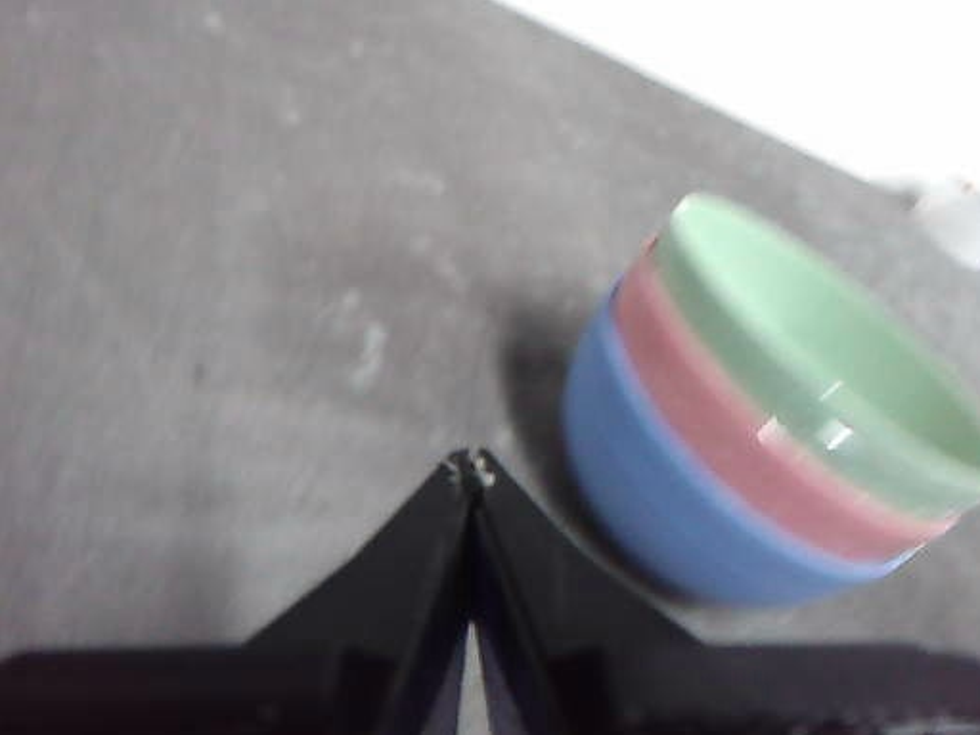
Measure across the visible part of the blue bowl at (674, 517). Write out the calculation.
True span ≈ 11.6 cm
Edge pixels: (567, 387), (818, 596)
Span in the image = √((818 - 567)² + (596 - 387)²) = 327 px
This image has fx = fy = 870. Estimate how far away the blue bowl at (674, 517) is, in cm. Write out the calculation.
Distance = focal length × true span / span in the image = 870 × 11.6 / 327 = 30.9 cm
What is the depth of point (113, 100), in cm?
40.0
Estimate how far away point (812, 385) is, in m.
0.268
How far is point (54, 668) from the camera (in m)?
0.056
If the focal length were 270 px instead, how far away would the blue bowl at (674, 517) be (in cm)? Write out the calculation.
Distance = focal length × true span / span in the image = 270 × 11.6 / 327 = 9.6 cm
